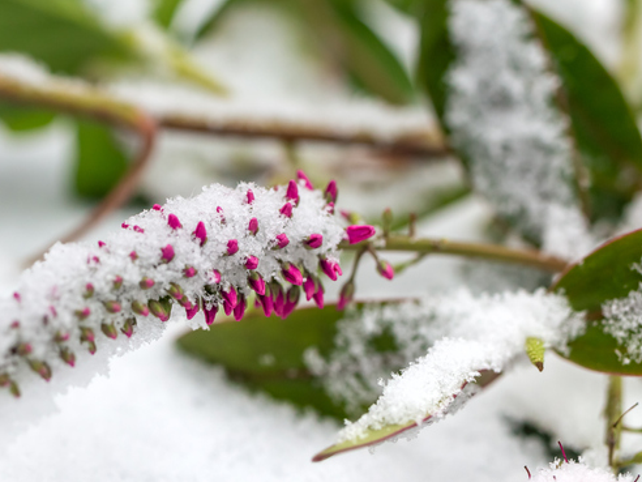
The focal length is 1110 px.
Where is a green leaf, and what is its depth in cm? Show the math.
Pixel: (596, 123)
Edge pixels: (539, 13), (625, 207)
Apparent size = √((625 − 539)² + (207 − 13)²) = 212 px
Actual size ≈ 3.3 cm
Depth = focal length × actual size ÷ apparent size = 1110 × 3.3 ÷ 212 = 17.3 cm
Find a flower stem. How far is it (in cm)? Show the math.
Pixel: (473, 252)
Edge pixels: (342, 247), (566, 263)
Apparent size = √((566 − 342)² + (263 − 247)²) = 225 px
Actual size ≈ 3.0 cm
Depth = focal length × actual size ÷ apparent size = 1110 × 3.0 ÷ 225 = 14.8 cm
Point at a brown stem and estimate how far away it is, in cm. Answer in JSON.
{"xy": [129, 111], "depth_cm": 19.2}
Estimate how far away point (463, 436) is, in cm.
15.9
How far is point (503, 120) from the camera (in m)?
0.169
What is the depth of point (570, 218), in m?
0.166
